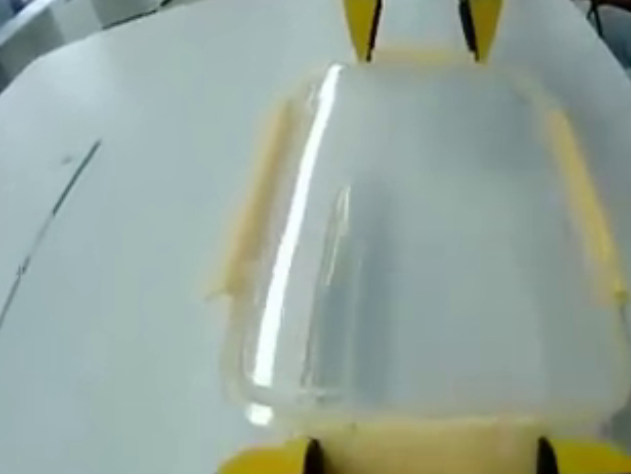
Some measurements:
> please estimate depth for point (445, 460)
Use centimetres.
Along the camera's viewing axis, point (445, 460) is 10.0cm out.
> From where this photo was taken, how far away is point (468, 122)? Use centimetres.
Point (468, 122) has a depth from the camera of 25.3cm.
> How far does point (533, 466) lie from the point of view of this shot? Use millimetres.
Point (533, 466) has a depth from the camera of 94mm.
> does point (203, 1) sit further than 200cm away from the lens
No.
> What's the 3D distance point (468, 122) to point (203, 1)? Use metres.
The segment joining point (468, 122) and point (203, 1) has a length of 0.711m.
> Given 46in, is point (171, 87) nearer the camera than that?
Yes.
